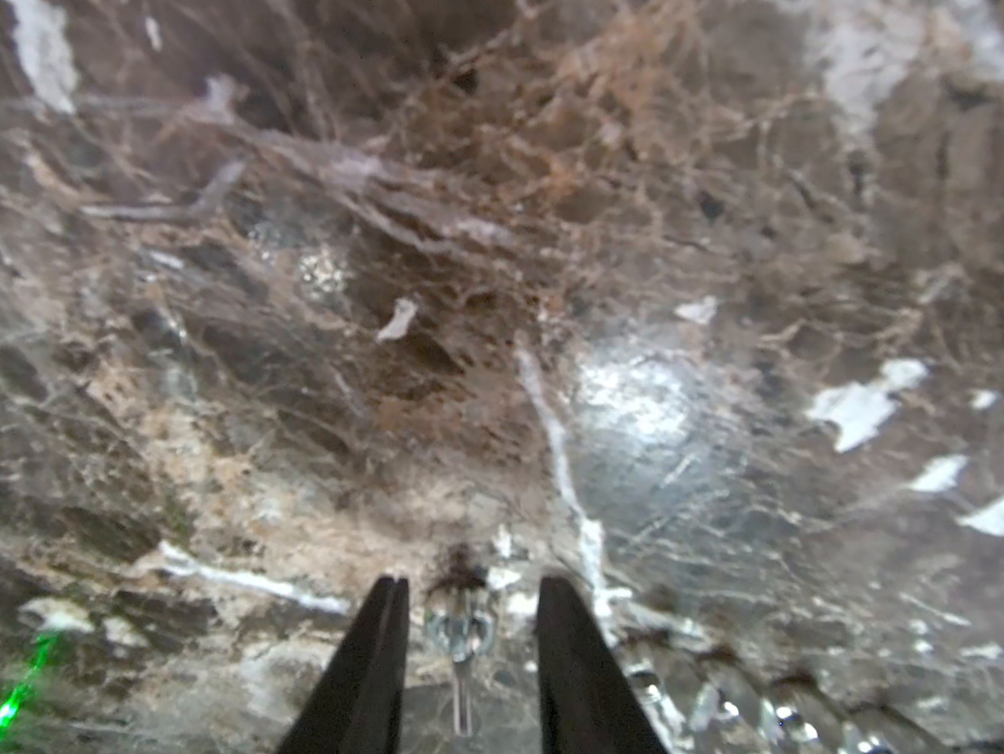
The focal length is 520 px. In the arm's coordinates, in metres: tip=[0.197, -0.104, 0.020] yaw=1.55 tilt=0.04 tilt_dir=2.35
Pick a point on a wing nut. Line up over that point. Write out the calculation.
Wing nut: pixel (459, 631)
Where the gripper would land: (471, 546)
Offset right in the image: about -0.002 m
Offset up in the image: about -0.026 m
Image right, in the arm's axes = (cos(yaw), sin(yaw)) = (cos(1.55), sin(1.55)) = (0.021, 1.000)
Image up, in the arm's axes = (-sin(yaw), cos(yaw)) = (-1.000, 0.021)
Move = offset right * image right + offset up * image up = -0.002 * (0.021, 1.000) + (-0.026) * (-1.000, 0.021) = (0.026, -0.003) m
Target = tip + move = (0.197, -0.104) + (0.026, -0.003) = (0.223, -0.107) m
Length of the move = sqrt(0.026^2 + (-0.003)^2) = 0.026 m
Already lined up (within 0.02 m)? 0.026 >= 0.02, so no
